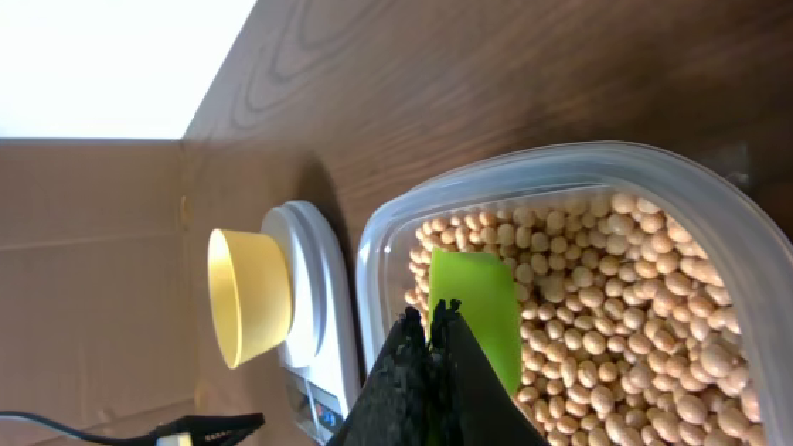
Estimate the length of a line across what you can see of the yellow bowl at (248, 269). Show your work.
Physical span ~ 10.0 cm
Edge pixels: (243, 232), (258, 354)
Span in the image = sqrt((258 - 243)**2 + (354 - 232)**2) = 123 px
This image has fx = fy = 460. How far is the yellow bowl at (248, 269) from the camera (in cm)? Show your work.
Depth = focal length * physical span / span in the image = 460 * 10.0 / 123 = 37.4 cm
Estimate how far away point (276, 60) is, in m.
0.503
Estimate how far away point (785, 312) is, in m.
0.079
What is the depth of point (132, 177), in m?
1.030
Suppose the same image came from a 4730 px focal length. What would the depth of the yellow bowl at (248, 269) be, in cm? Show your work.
Depth = focal length * physical span / span in the image = 4730 * 10.0 / 123 = 384.6 cm
